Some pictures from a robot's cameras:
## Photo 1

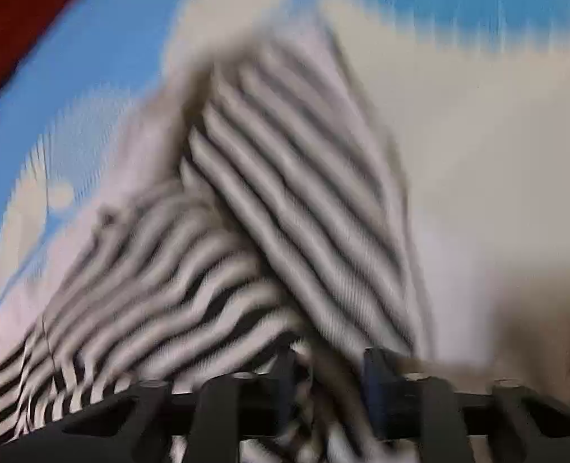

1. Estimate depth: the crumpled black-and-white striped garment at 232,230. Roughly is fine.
Roughly 9 in from the viewpoint.
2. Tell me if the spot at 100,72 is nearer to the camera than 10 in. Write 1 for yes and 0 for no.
0
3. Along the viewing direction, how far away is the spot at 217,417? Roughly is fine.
About 3 in.
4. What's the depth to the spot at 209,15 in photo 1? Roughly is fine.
13 in, roughly.
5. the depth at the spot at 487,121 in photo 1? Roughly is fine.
7 in or so.
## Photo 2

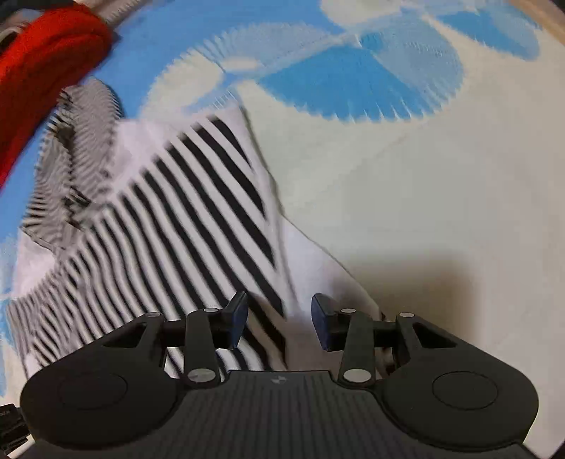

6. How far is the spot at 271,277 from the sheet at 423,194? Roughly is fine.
Just about 5 in.
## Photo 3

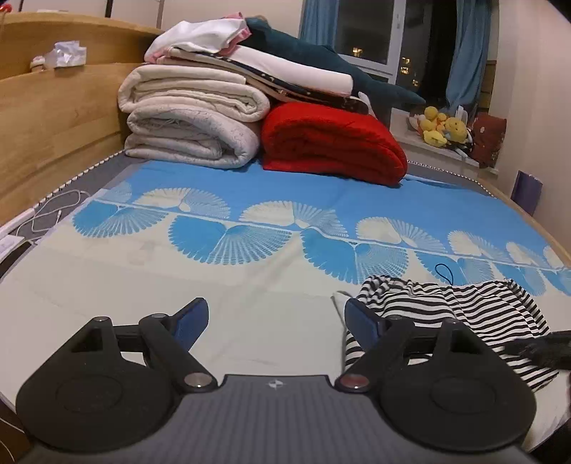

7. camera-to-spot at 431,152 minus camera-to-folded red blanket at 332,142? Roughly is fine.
About 18 in further away.
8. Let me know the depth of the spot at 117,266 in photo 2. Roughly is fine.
The spot at 117,266 in photo 2 sits about 8 in away.
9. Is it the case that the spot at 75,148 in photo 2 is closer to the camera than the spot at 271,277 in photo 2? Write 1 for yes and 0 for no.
0
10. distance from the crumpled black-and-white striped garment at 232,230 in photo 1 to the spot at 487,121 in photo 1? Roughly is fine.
Roughly 6 in in a straight line.
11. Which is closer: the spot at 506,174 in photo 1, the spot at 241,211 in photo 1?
The spot at 506,174 in photo 1 is the nearer one.
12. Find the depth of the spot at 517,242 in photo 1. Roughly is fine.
Estimated at 6 in.
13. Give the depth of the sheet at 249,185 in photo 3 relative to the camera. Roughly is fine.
Its depth is about 33 in.
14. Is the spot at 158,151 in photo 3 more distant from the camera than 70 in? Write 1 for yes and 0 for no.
0
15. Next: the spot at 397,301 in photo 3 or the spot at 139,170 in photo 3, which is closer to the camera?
That's the spot at 397,301 in photo 3.
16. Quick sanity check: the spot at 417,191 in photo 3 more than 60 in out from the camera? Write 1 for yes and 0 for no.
0
